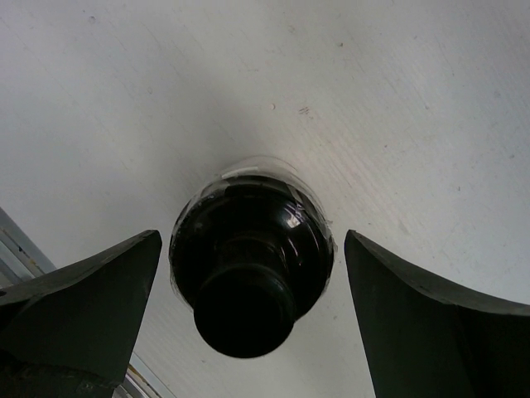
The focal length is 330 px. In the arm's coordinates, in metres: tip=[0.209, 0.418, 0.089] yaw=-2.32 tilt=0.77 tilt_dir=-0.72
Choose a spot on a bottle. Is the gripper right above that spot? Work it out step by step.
Bottle: pixel (251, 246)
Going straight down, the gripper lands at: (251, 240)
Error right in the picture ≈ 0.004 m
Error up in the picture ≈ 0.012 m
Picture right, in the arm's axes = (cos(yaw), sin(yaw)) = (cos(-2.32), sin(-2.32)) = (-0.681, -0.732)
Picture up, in the arm's axes = (-sin(yaw), cos(yaw)) = (0.732, -0.681)
Move = error right · picture right + error up · picture up = 0.004 · (-0.681, -0.732) + 0.012 · (0.732, -0.681) = (0.006, -0.011) m
Target = tip + move = (0.209, 0.418) + (0.006, -0.011) = (0.215, 0.407) m
Distance to move = √(0.006² + (-0.011)²) = 0.013 m
Lined up (within 0.02 m)? 0.013 < 0.02, so yes
